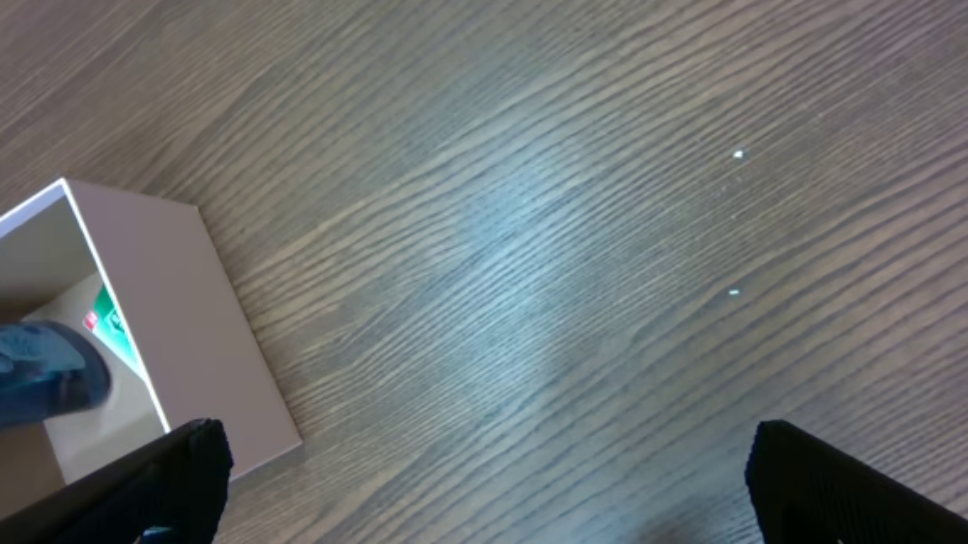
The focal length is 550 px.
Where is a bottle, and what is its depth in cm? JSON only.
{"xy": [26, 369], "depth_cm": 34.2}
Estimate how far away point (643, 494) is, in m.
0.319
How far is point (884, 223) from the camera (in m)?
0.306
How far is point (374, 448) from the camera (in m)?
0.352
